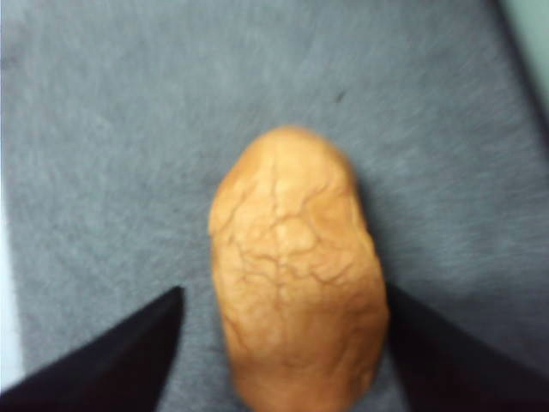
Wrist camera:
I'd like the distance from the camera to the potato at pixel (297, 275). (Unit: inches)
Depth: 4.2in.

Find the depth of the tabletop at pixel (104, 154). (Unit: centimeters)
The camera is 15.9cm from the tabletop at pixel (104, 154).

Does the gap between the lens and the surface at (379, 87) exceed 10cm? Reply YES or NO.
YES

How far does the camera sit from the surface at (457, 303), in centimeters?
Roughly 14.9cm from the viewpoint.

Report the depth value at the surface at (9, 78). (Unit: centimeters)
Depth: 16.5cm.

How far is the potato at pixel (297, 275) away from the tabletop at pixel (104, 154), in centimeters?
Straight line: 10.1cm.

